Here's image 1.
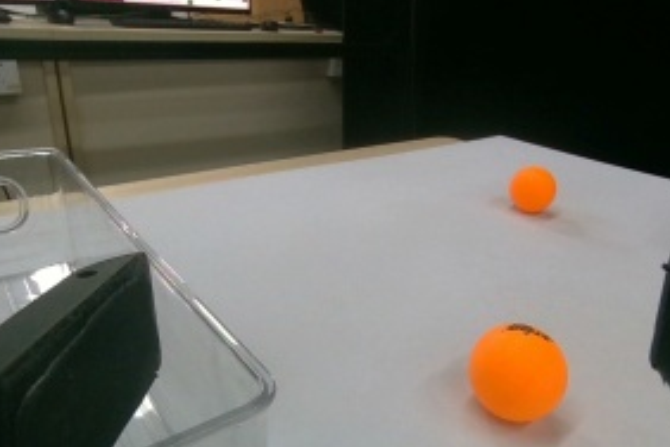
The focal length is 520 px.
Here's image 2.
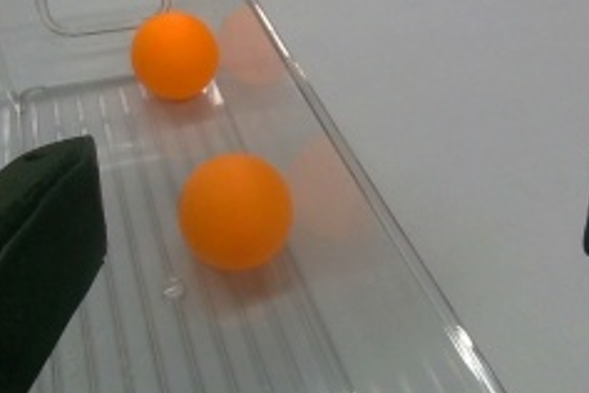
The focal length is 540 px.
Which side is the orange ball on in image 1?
right
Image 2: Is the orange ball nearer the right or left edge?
left
